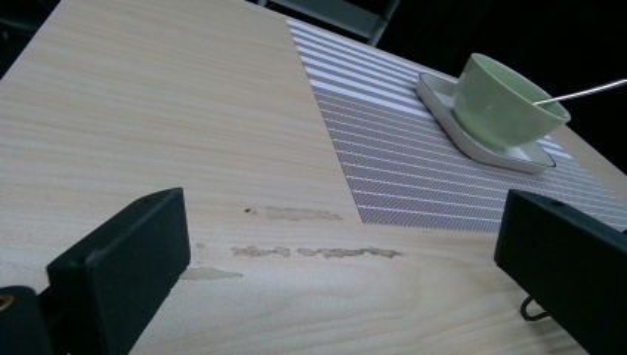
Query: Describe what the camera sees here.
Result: Two dark gripper fingers are over a light wood table with brownish stains, and a green bowl with a utensil in it sits on a white tray on a striped placemat.
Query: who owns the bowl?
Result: Can't tell who owns it from the photo.
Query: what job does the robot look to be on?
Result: Probably wiping stains off the table.
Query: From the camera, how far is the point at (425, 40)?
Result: Roughly 1549 millimetres from the viewpoint.
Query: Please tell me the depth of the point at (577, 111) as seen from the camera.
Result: Estimated at 846 millimetres.
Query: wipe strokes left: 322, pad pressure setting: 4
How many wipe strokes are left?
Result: There are 322 wipe strokes left.
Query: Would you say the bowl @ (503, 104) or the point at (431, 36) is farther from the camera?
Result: The point at (431, 36) is further.
